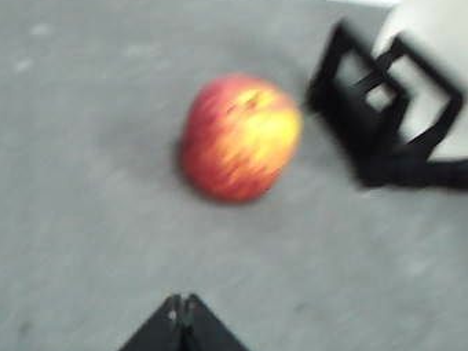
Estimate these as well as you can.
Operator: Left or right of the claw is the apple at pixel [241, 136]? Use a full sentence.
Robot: With the gripper as reference, the apple at pixel [241, 136] sits to the right.
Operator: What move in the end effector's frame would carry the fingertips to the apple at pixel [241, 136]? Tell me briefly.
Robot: Go 0.035 m right, 0.028 m down and 0.239 m forward.
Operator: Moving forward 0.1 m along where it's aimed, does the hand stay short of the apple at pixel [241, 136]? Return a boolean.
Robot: True
